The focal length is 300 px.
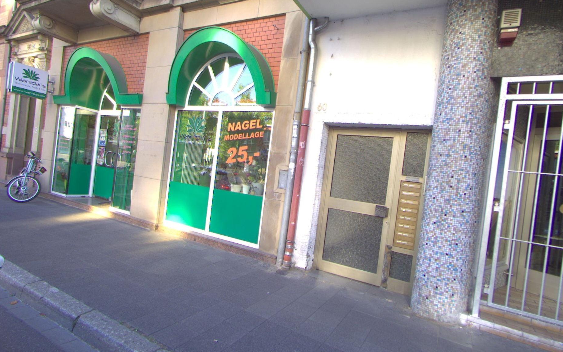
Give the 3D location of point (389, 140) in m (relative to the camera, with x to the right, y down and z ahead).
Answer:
(1.54, -0.49, 4.30)

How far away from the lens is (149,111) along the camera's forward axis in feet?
20.4

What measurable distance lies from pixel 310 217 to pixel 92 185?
661 centimetres

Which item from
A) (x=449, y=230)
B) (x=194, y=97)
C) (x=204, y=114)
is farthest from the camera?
(x=204, y=114)

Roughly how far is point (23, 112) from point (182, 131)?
6.99 metres

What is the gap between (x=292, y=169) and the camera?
4.63 m

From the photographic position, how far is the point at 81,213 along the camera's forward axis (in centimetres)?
680

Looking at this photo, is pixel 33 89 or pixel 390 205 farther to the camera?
pixel 33 89

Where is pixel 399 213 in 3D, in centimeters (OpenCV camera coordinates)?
(167, 50, 422)

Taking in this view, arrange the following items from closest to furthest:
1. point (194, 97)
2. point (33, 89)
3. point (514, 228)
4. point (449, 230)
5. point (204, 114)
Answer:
point (449, 230) → point (514, 228) → point (194, 97) → point (204, 114) → point (33, 89)

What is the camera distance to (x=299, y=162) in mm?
4526

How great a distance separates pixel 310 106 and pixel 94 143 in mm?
6549

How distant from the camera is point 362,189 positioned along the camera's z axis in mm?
4385

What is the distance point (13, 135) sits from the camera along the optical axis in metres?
9.49

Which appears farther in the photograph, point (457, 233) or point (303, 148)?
point (303, 148)

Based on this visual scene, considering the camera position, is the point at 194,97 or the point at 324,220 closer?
the point at 324,220

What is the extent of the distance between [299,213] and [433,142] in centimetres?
212

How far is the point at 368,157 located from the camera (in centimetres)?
441

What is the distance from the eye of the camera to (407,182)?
416 centimetres

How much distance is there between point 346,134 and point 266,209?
5.61 feet

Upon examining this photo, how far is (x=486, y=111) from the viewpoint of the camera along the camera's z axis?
3.34 m

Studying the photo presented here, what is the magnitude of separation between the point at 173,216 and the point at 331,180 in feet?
10.6

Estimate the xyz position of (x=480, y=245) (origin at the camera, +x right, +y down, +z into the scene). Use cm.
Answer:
(235, 79, 351)
